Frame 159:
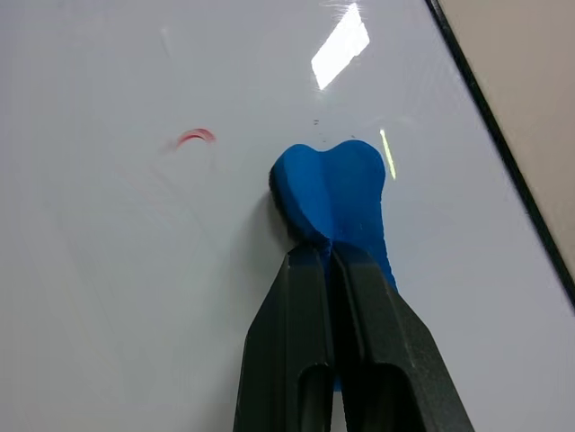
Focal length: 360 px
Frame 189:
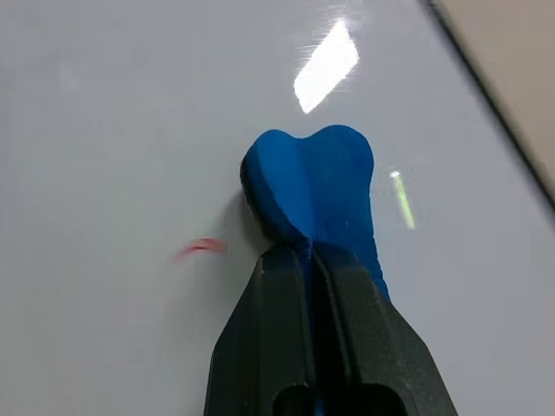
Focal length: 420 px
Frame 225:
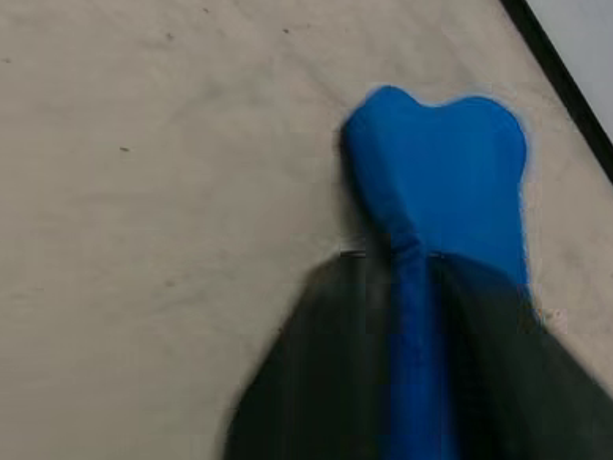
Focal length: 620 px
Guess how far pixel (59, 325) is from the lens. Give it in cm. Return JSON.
{"value_cm": 9.3}
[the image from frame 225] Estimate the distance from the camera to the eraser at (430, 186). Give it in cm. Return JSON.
{"value_cm": 11.1}
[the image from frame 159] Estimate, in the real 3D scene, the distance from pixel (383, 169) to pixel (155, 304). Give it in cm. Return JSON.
{"value_cm": 8.2}
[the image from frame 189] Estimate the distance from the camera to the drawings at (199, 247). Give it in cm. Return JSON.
{"value_cm": 11.7}
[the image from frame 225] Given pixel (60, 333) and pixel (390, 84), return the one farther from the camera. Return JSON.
{"value": "pixel (390, 84)"}
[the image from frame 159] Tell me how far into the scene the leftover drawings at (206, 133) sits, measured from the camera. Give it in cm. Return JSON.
{"value_cm": 12.2}
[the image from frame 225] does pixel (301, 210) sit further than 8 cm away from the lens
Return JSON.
{"value": true}
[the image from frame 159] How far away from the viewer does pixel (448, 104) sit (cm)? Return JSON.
{"value_cm": 14.0}
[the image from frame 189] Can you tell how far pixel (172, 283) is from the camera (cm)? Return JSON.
{"value_cm": 11.1}
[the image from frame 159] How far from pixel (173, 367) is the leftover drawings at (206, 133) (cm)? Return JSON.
{"value_cm": 7.5}
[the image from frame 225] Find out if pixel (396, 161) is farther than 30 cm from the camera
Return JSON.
{"value": false}
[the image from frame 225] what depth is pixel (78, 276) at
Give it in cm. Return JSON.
{"value_cm": 9.6}
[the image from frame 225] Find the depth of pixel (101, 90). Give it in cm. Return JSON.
{"value_cm": 11.1}
